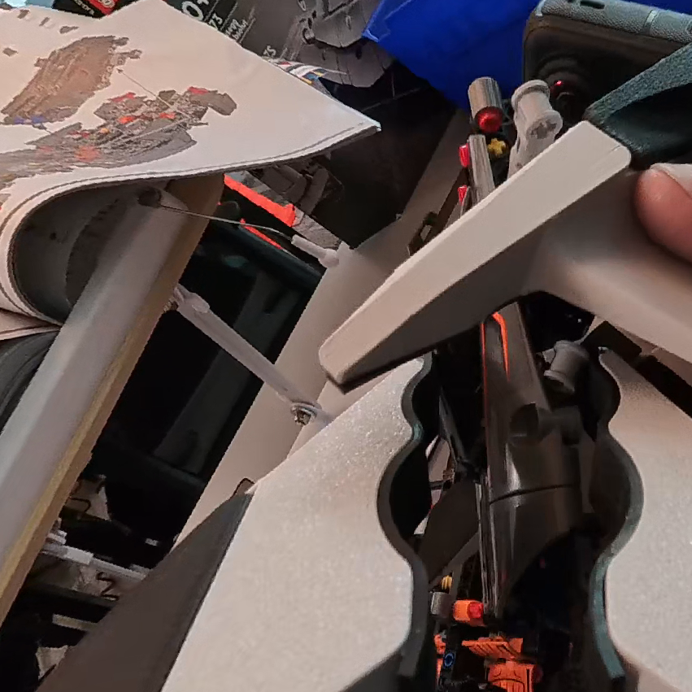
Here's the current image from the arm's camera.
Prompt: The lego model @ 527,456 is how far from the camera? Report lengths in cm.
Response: 11.3 cm.

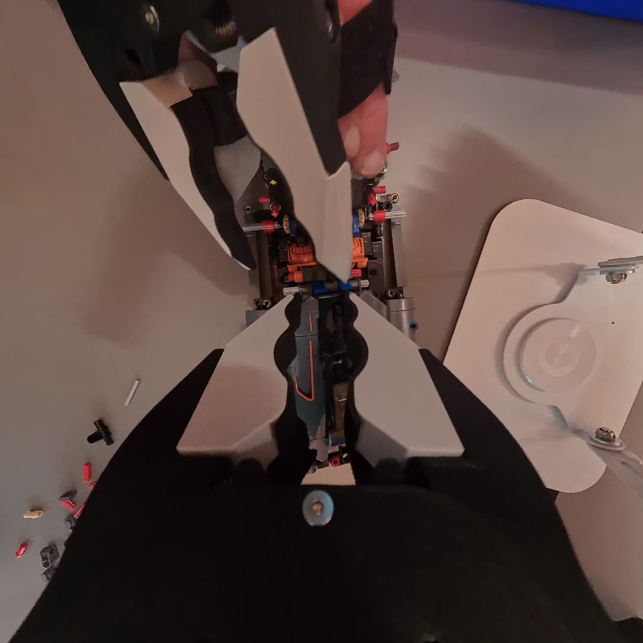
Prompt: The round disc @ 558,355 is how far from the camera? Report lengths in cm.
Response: 22.0 cm.

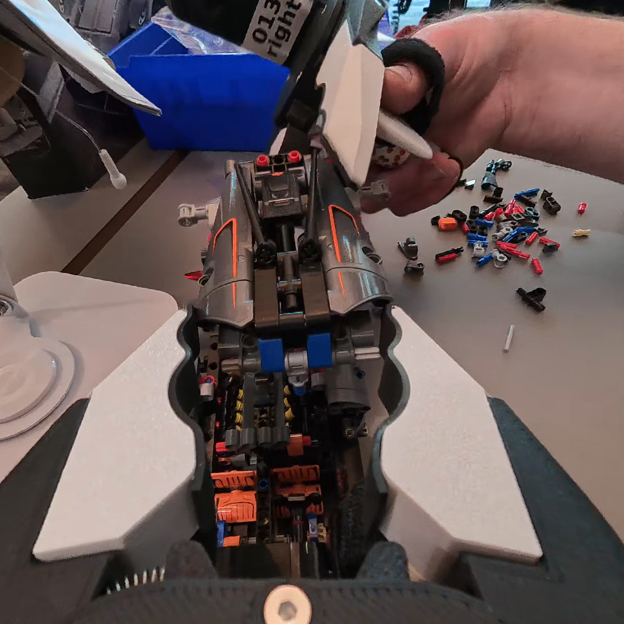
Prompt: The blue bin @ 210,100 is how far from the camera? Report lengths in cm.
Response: 43.5 cm.

